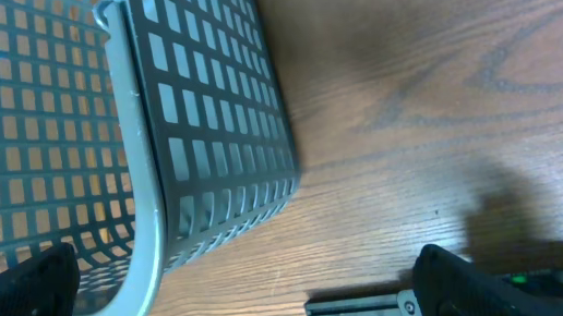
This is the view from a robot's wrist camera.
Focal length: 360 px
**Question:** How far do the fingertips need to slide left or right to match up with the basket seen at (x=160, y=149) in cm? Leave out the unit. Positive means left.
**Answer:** +3.9

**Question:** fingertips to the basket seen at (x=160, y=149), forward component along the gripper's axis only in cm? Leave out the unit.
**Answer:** 8.2

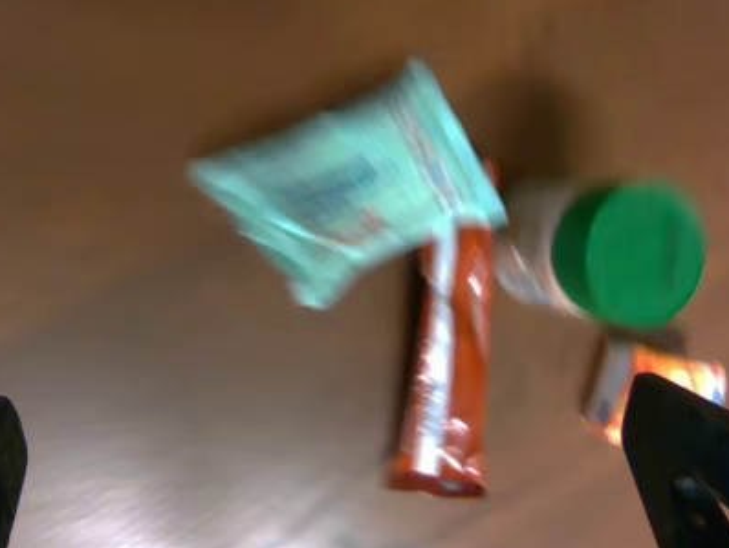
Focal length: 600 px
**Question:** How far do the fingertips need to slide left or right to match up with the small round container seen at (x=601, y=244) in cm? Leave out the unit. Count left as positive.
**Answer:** -12.5

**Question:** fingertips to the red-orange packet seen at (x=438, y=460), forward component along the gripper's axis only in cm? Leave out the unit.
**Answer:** 15.5

